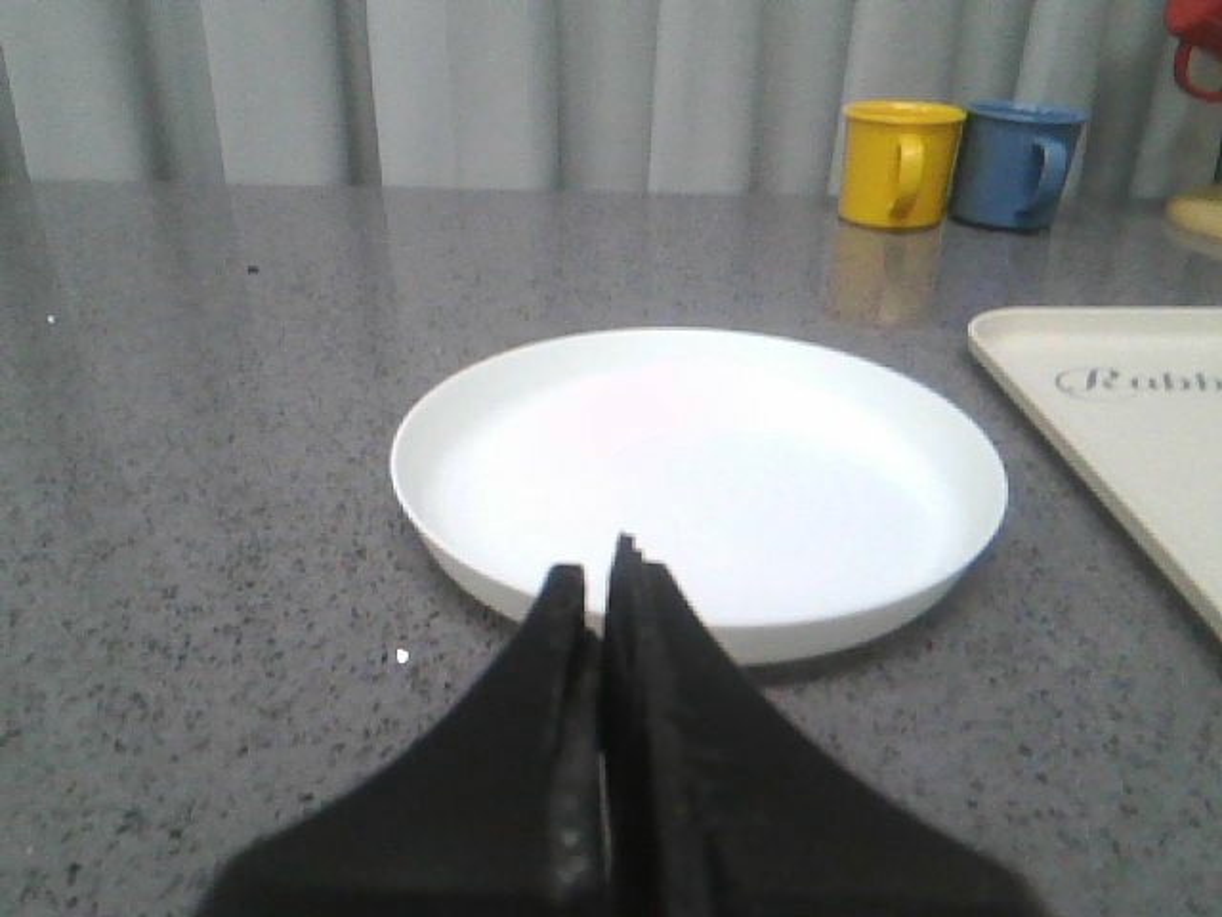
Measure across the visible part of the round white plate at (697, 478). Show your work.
True span ≈ 17.3 cm
Opposite edges: (398, 428), (988, 546)
Apparent span = √((988 − 398)² + (546 − 428)²) = 602 px
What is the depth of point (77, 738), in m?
0.20
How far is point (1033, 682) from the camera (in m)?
0.22
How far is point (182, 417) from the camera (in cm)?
34.6
